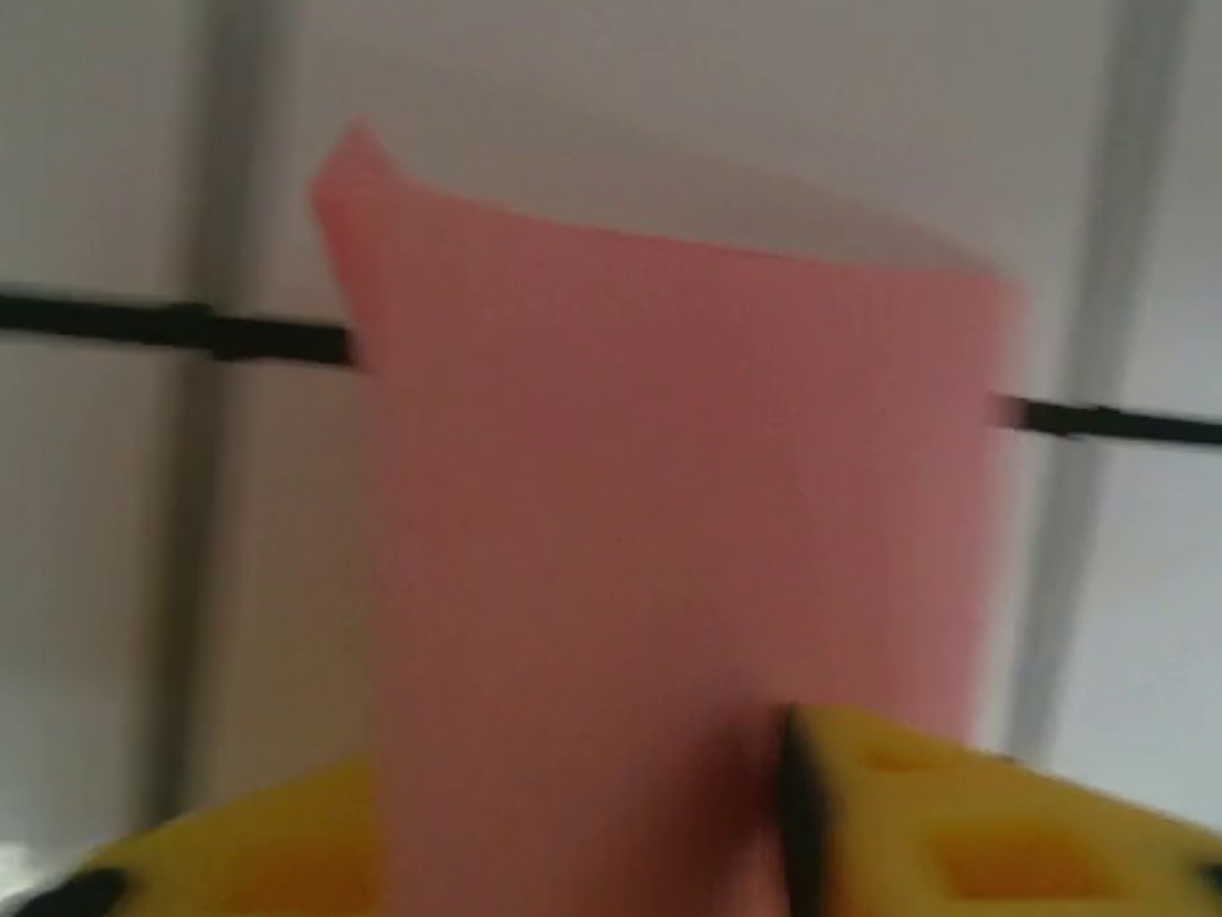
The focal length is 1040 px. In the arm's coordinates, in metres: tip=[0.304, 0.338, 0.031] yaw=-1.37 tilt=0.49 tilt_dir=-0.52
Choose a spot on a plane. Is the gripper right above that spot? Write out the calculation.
Plane: at (662, 578)
Spot straight below the gripper: (653, 757)
Error right in the image ≈ 0.004 m
Error up in the image ≈ 0.014 m
Image right, in the arm's axes = (cos(yaw), sin(yaw)) = (cos(-1.37), sin(-1.37)) = (0.199, -0.980)
Image up, in the arm's axes = (-sin(yaw), cos(yaw)) = (0.980, 0.199)
Move = error right * image right + error up * image up = 0.004 * (0.199, -0.980) + 0.014 * (0.980, 0.199) = (0.015, -0.001) m
Target = tip + move = (0.304, 0.338) + (0.015, -0.001) = (0.319, 0.337) m
Length of the move = sqrt(0.015^2 + (-0.001)^2) = 0.015 m
Lined up (within 0.02 m)? 0.015 < 0.02, so yes
